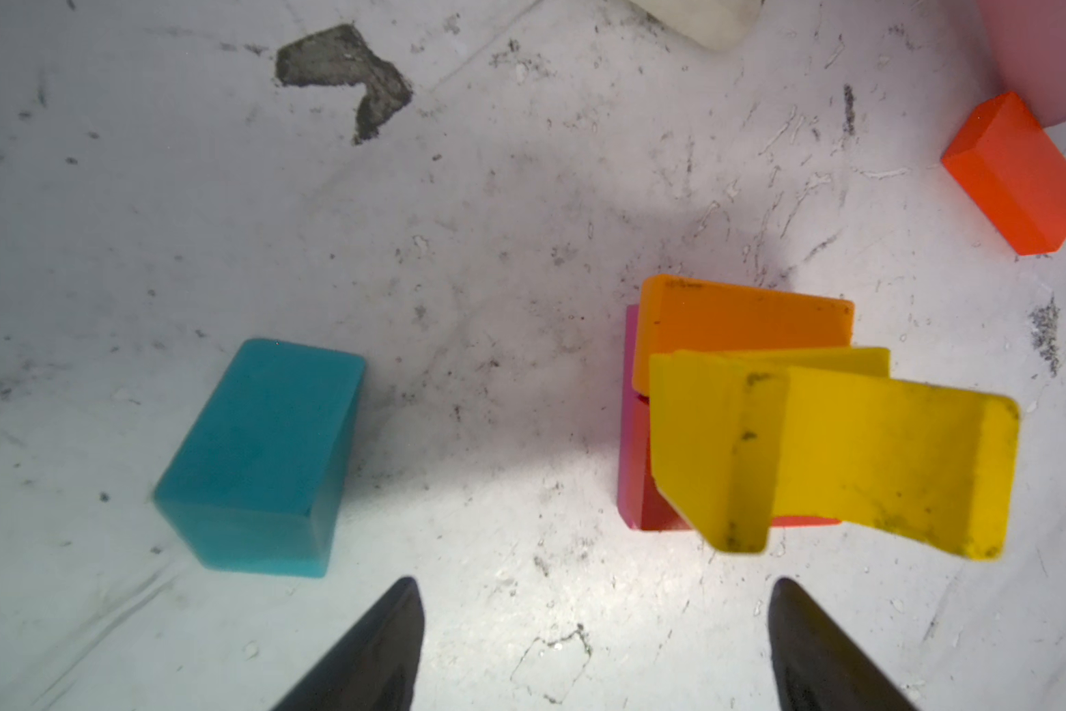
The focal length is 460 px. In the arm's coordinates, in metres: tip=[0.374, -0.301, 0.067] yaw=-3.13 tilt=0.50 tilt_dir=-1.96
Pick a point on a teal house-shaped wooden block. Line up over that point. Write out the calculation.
Teal house-shaped wooden block: pixel (250, 488)
Spot straight below the gripper: (563, 521)
Gap right in the picture ≈ -0.071 m
Gap up in the picture ≈ 0.022 m
Picture right, in the arm's axes = (cos(yaw), sin(yaw)) = (cos(-3.13), sin(-3.13)) = (-1.000, -0.012)
Picture up, in the arm's axes = (-sin(yaw), cos(yaw)) = (0.012, -1.000)
Move = gap right × picture right + gap up × picture up = -0.071 × (-1.000, -0.012) + 0.022 × (0.012, -1.000) = (0.071, -0.021) m
Target = tip + move = (0.374, -0.301) + (0.071, -0.021) = (0.445, -0.322) m
Distance to move = √(0.071² + (-0.021)²) = 0.074 m
Lined up already (within 0.02 m)? 0.074 ≥ 0.02, so no
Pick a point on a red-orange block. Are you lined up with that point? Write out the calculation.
Red-orange block: pixel (1006, 164)
Spot straight below the gripper: (563, 521)
Gap right in the picture ≈ 0.148 m
Gap up in the picture ≈ 0.107 m
Picture right, in the arm's axes = (cos(yaw), sin(yaw)) = (cos(-3.13), sin(-3.13)) = (-1.000, -0.012)
Picture up, in the arm's axes = (-sin(yaw), cos(yaw)) = (0.012, -1.000)
Move = gap right × picture right + gap up × picture up = 0.148 × (-1.000, -0.012) + 0.107 × (0.012, -1.000) = (-0.147, -0.109) m
Target = tip + move = (0.374, -0.301) + (-0.147, -0.109) = (0.227, -0.410) m
Distance to move = √((-0.147)² + (-0.109)²) = 0.183 m
Lined up (within 0.02 m)? 0.183 ≥ 0.02, so no
